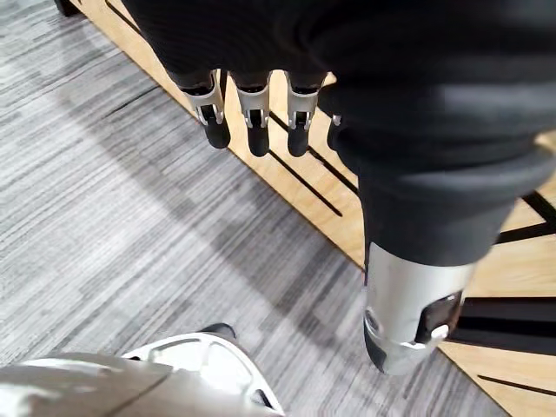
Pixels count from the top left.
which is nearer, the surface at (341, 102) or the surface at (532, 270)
The surface at (341, 102), by the look of it.
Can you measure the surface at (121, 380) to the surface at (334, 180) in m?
I get 0.41m.
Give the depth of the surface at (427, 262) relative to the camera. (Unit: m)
0.08m, roughly.
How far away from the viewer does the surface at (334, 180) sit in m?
Looks like 0.48m.
